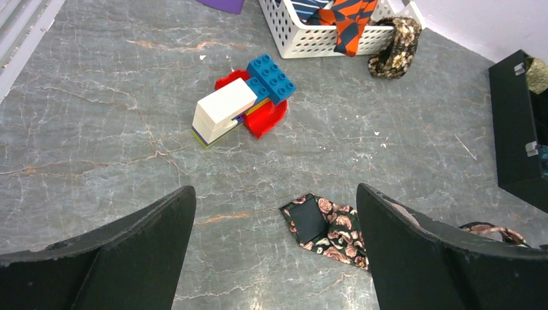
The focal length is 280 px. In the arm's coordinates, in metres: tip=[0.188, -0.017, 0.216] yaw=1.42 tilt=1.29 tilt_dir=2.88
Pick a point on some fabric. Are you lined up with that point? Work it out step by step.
Fabric: at (391, 61)
Where the gripper would land if it went straight down: (213, 234)
Error right in the picture ≈ 0.282 m
Error up in the picture ≈ 0.301 m
Picture right, in the arm's axes = (cos(yaw), sin(yaw)) = (cos(1.42), sin(1.42)) = (0.150, 0.989)
Picture up, in the arm's axes = (-sin(yaw), cos(yaw)) = (-0.989, 0.150)
Move = error right × picture right + error up × picture up = 0.282 × (0.150, 0.989) + 0.301 × (-0.989, 0.150) = (-0.255, 0.324) m
Target = tip + move = (0.188, -0.017) + (-0.255, 0.324) = (-0.067, 0.307) m
Length of the move = √((-0.255)² + 0.324²) = 0.412 m
Lined up (within 0.02 m)? 0.412 ≥ 0.02, so no
